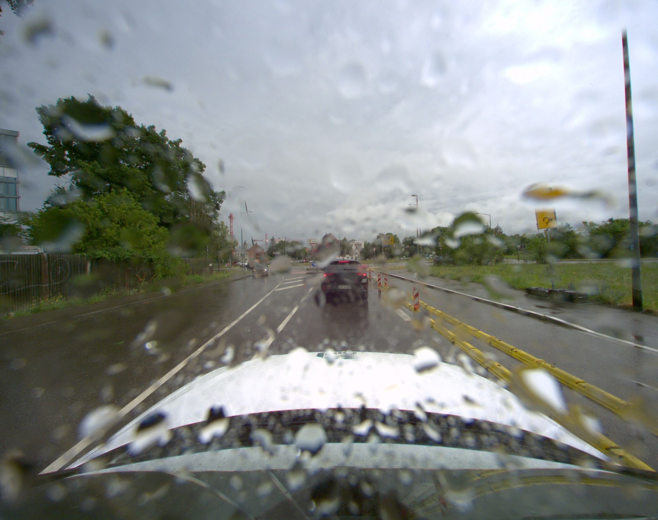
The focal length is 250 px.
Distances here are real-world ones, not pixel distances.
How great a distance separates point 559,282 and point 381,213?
73.4 ft

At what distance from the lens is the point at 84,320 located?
25.4ft

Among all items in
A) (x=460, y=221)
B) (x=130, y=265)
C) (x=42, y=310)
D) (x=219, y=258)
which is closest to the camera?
(x=42, y=310)

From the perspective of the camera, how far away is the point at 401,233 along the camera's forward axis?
31.1 metres

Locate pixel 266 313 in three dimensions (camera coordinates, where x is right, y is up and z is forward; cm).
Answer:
(-192, -156, 710)

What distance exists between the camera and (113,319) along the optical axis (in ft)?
38.6

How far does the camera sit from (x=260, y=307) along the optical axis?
819cm

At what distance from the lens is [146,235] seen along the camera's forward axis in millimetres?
15974

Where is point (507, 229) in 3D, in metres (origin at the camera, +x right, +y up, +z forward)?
(5.90, 0.98, 8.37)

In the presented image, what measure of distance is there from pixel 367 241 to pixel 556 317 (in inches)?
1035

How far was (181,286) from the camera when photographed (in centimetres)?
1604

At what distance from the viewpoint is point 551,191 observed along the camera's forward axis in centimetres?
798

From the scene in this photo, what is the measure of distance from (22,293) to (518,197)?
1699 cm

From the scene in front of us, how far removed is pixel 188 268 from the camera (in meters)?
17.2

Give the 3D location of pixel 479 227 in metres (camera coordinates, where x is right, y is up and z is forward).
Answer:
(43.31, 9.00, 72.87)

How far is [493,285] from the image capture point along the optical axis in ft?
37.5

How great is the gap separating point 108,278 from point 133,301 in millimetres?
2884

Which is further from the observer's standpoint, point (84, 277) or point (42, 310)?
point (84, 277)

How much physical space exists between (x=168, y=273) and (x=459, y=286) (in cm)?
1724

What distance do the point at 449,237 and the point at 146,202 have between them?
99.6ft

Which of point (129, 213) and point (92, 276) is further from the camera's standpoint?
point (129, 213)

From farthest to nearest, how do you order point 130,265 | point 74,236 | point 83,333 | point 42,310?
point 74,236 → point 130,265 → point 83,333 → point 42,310

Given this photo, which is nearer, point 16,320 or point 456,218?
point 16,320
